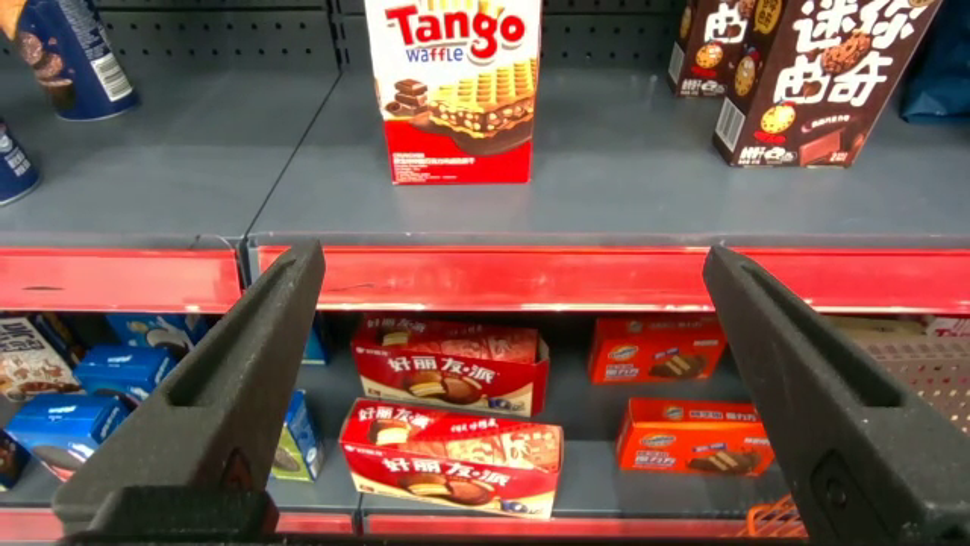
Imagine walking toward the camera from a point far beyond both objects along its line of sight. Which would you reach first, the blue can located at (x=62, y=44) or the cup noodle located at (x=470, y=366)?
the cup noodle

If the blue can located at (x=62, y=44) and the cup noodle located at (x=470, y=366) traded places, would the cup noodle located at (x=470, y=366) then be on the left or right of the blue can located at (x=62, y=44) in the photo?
left

